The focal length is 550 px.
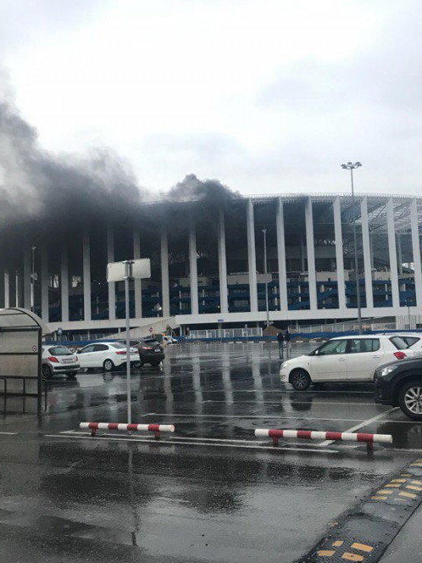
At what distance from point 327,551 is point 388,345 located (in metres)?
11.2

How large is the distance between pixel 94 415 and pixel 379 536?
9454 millimetres

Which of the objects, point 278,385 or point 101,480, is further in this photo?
point 278,385

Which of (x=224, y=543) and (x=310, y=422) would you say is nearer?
(x=224, y=543)

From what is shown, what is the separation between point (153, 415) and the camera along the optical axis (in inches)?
495

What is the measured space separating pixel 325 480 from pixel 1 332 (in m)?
12.2

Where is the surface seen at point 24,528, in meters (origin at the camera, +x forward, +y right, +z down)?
(5.41, -1.84, 2.45)

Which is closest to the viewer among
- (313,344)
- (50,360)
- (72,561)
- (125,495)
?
(72,561)

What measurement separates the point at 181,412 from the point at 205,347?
41.0 metres

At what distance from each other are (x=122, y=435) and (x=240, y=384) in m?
9.05

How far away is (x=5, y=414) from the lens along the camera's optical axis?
1383cm

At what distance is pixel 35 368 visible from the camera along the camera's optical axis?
15288 mm

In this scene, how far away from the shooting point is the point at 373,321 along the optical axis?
6645 centimetres

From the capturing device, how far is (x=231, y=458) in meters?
8.07

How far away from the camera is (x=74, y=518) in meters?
5.63

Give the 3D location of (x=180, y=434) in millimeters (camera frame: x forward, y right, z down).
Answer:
(10094, -556, 2836)

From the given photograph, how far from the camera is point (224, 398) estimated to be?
49.7ft

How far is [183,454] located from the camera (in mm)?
8414

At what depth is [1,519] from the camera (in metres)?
5.71

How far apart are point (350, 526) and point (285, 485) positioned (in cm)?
156

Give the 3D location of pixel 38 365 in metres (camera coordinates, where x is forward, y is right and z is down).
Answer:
(14.78, -4.66, 2.29)

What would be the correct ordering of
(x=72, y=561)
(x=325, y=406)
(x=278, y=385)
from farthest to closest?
(x=278, y=385) → (x=325, y=406) → (x=72, y=561)
